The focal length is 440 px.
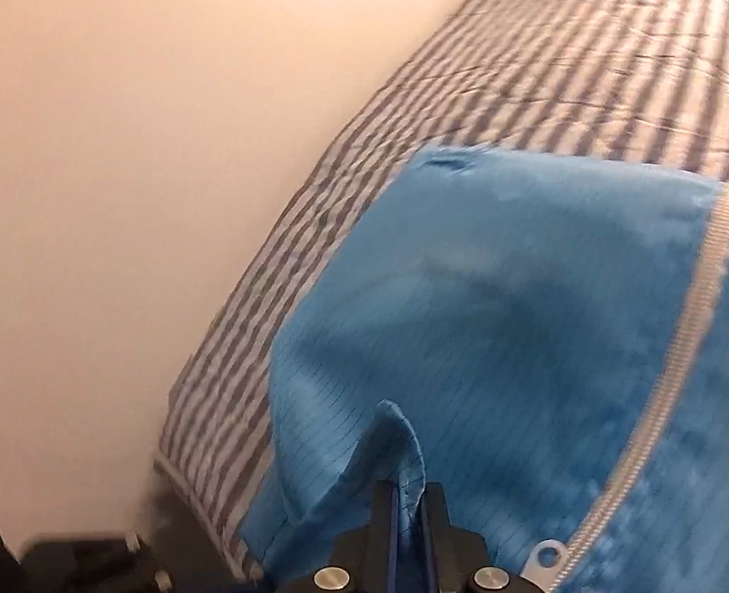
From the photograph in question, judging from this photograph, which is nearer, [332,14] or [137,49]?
[137,49]

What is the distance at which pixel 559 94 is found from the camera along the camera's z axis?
251 millimetres

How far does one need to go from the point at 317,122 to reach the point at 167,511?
42.1 cm

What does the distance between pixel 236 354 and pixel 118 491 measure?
0.21 meters

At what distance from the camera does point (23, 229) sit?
273 millimetres

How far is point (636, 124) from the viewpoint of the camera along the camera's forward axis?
0.19 m

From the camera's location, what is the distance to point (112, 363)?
33.8 centimetres

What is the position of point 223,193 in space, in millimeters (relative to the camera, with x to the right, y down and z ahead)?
(-124, -94, 371)

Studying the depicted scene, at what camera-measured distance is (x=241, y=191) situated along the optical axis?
38.0 cm

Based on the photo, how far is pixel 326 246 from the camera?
306 mm

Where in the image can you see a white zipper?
[681,368]

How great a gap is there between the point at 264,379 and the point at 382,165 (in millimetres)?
175

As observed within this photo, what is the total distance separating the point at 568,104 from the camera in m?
0.24

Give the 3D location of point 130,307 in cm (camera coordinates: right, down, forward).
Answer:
(-20.0, 0.2, 34.1)

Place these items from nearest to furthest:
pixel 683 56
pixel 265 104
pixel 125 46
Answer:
pixel 683 56
pixel 125 46
pixel 265 104

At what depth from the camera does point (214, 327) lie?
0.37 meters

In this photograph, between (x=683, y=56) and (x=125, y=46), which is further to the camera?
(x=125, y=46)

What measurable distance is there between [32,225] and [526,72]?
0.39 metres
